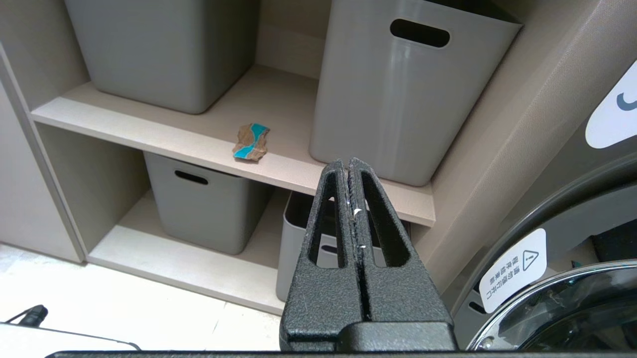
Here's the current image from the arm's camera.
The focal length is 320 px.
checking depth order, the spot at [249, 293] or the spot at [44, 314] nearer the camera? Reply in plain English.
The spot at [44, 314] is closest.
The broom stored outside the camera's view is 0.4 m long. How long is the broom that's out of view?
0.4 m
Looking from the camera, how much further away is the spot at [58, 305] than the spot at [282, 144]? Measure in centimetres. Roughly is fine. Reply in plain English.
Roughly 13 cm.
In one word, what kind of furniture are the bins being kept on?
Shelves
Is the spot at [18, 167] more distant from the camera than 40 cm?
Yes.
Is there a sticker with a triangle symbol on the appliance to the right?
Yes, there is.
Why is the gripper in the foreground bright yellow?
The gripper isn't yellow; it's black.
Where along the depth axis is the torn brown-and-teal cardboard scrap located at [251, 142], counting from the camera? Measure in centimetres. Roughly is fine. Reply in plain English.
Approximately 61 cm.
